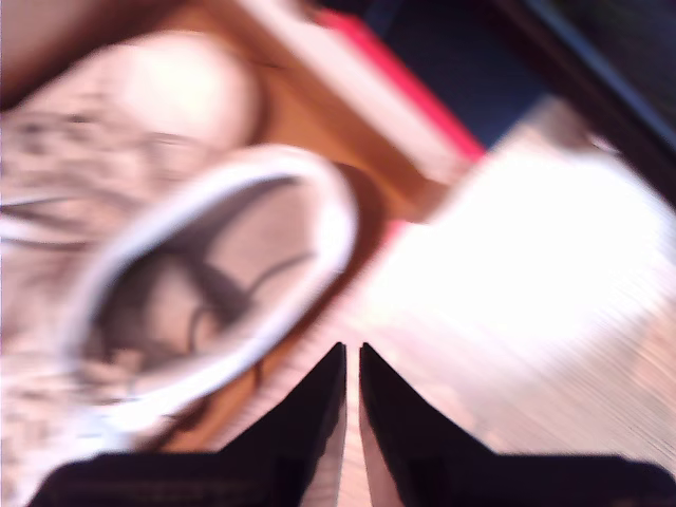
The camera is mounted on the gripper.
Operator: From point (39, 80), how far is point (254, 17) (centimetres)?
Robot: 13.7
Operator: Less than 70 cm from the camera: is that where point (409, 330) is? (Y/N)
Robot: Y
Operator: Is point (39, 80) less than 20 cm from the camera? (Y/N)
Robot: N
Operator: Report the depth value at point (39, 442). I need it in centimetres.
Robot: 20.4
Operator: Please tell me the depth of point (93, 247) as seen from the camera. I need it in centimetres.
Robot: 21.0
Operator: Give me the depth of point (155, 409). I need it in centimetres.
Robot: 19.2
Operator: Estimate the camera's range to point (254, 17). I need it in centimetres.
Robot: 22.7
